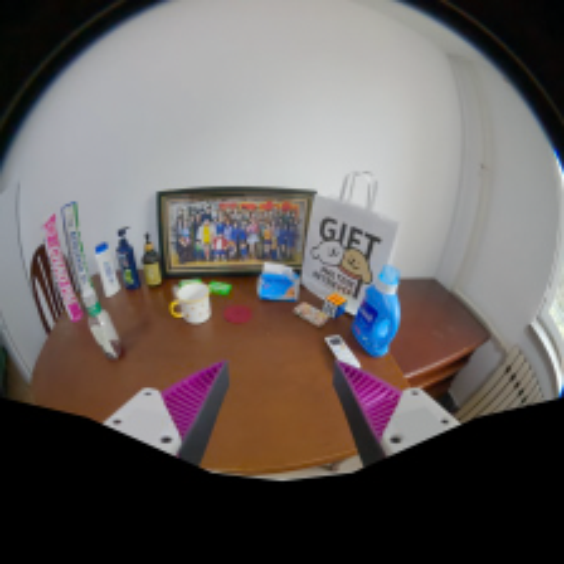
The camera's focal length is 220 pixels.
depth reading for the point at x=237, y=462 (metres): 0.293
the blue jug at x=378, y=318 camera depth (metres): 0.529
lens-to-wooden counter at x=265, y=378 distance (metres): 0.478
